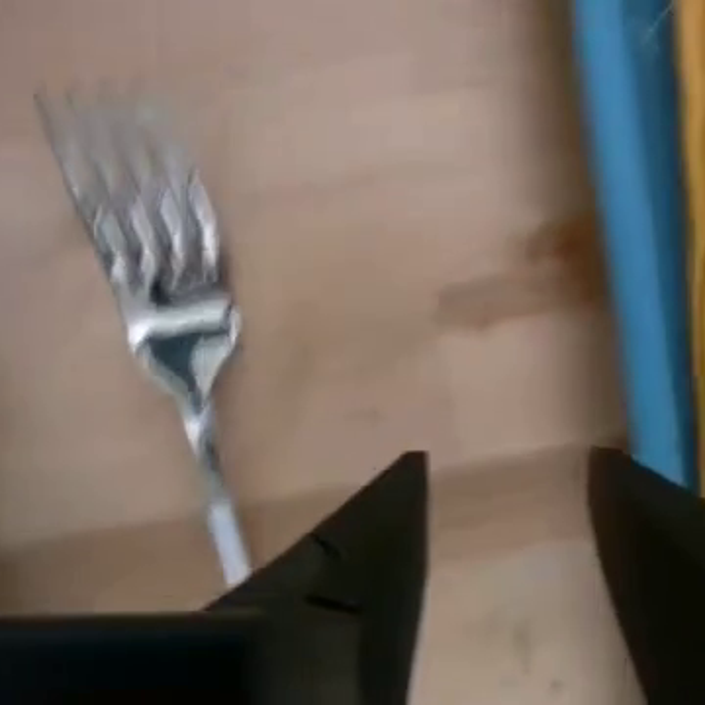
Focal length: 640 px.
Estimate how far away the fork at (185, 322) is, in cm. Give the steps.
Physical size ≈ 2.5 cm
Opposite edges: (130, 344), (234, 303)
Size in pixels = √((234 - 130)² + (344 - 303)²) = 112 px
Distance = focal length · physical size / size in pixels = 640 · 2.5 / 112 = 14.3 cm
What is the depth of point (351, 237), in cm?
14.6
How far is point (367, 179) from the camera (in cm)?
14.5
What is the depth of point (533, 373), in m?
0.158
